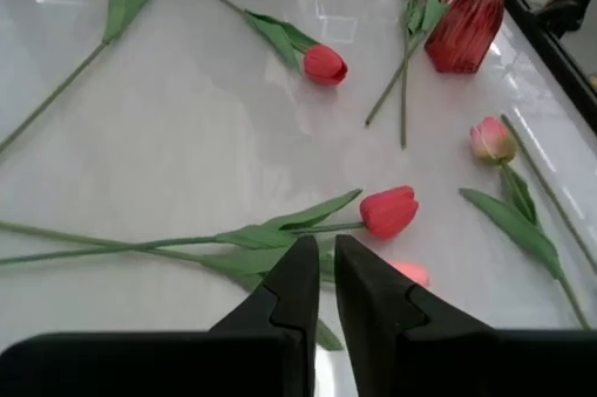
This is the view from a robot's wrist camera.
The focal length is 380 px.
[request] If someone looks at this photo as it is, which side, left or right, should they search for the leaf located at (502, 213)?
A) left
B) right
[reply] B)
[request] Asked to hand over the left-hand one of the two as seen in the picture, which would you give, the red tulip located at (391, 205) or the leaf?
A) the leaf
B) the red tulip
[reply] B)
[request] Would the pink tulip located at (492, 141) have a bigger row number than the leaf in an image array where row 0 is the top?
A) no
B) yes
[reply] A)
